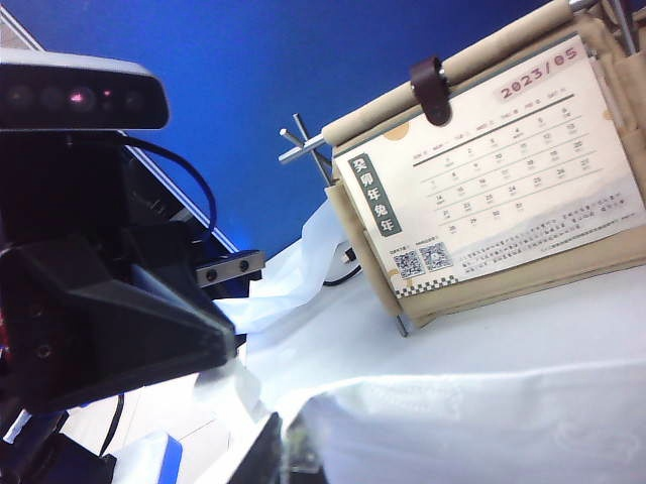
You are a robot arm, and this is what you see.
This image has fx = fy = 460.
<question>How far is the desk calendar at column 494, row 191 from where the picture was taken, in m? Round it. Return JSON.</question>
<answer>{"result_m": 0.28}</answer>
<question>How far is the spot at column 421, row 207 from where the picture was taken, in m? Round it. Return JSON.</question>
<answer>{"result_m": 0.30}</answer>
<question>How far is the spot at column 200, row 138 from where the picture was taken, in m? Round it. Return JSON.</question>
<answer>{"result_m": 0.50}</answer>
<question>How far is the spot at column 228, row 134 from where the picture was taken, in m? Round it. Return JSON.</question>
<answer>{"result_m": 0.49}</answer>
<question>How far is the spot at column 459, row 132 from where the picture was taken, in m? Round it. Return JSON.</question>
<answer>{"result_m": 0.28}</answer>
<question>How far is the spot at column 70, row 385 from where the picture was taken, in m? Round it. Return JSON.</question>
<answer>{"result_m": 0.16}</answer>
